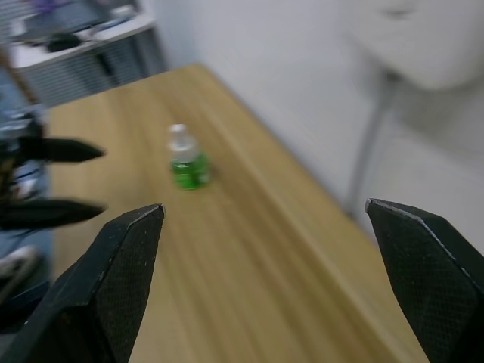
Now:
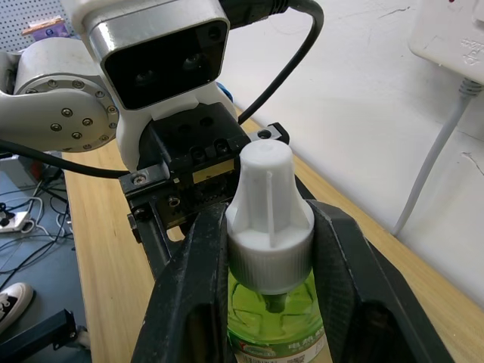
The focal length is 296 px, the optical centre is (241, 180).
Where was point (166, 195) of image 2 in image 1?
moved
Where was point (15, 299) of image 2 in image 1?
[23, 262]
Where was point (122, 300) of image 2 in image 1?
hidden
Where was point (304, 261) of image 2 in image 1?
on the gripper
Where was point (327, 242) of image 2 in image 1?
on the gripper
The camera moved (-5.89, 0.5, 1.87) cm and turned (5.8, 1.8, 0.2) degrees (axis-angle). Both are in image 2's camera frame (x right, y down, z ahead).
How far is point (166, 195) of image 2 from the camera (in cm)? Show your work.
In image 1: it moved, so can't triangulate
Depth ≈ 12.8 cm
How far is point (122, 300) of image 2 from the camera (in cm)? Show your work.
In image 1: hidden, so can't triangulate
Depth ≈ 30.2 cm
